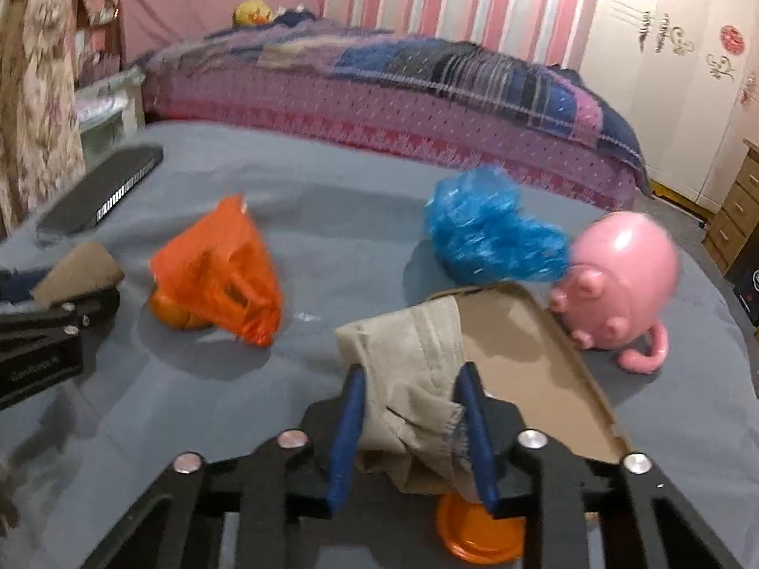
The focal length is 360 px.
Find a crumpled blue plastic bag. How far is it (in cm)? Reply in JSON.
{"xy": [485, 229], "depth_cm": 20.5}
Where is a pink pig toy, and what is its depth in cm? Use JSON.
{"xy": [624, 276], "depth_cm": 17.2}
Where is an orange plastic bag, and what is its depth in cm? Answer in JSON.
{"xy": [218, 270], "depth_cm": 14.9}
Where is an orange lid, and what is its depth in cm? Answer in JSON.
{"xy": [479, 531], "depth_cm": 11.0}
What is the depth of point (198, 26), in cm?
139.0
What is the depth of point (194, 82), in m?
1.08
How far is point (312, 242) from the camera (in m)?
0.23
